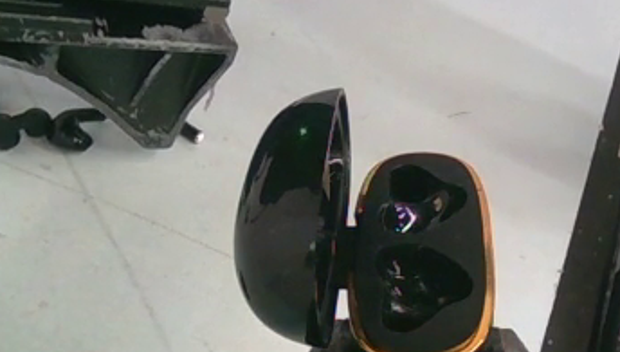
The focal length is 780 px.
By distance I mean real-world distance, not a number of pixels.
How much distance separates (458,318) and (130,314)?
0.738 feet

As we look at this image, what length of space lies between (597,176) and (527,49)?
9.6 cm

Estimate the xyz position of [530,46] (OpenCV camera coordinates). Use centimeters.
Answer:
(13.8, -8.1, 47.6)

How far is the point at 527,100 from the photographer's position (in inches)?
17.48

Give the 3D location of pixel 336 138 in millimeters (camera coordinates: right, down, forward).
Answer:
(5, -6, 129)

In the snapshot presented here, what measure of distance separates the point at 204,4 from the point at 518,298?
0.188 metres

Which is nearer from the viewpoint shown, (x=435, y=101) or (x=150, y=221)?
(x=150, y=221)

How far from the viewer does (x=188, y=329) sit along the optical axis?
31.7 cm

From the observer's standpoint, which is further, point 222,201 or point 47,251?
point 222,201

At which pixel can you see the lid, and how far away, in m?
[292, 222], 0.114 m

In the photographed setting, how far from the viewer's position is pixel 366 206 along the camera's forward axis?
0.129m

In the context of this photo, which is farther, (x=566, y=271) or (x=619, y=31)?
(x=619, y=31)

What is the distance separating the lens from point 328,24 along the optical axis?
0.452 metres

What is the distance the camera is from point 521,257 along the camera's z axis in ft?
1.208

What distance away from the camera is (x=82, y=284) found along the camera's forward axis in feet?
1.057

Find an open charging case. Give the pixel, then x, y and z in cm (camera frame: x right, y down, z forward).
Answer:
[417,269], at (1.7, 1.5, 12.1)

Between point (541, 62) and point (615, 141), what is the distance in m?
0.067

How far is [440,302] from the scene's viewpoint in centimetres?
11.7

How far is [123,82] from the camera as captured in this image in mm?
313
